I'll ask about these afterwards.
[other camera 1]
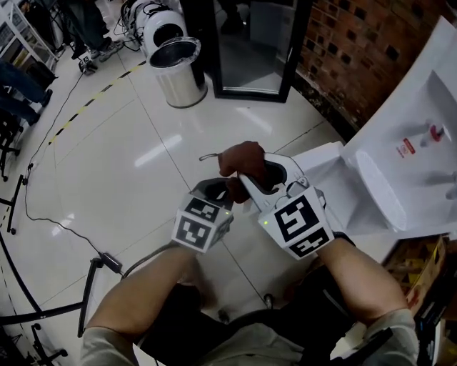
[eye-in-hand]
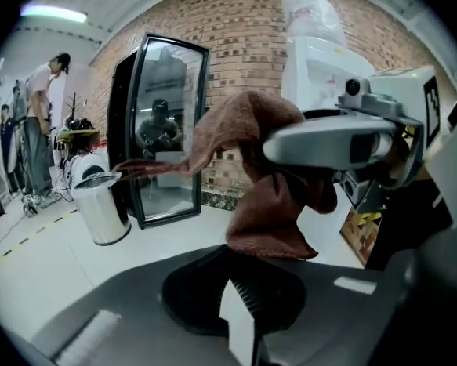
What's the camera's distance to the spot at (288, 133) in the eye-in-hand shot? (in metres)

0.071 m

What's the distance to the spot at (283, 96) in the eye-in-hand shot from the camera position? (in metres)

0.420 m

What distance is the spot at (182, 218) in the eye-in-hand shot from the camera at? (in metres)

0.688 m

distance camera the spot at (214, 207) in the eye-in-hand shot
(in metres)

0.874 m

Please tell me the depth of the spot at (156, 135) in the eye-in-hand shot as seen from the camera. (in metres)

0.503 m

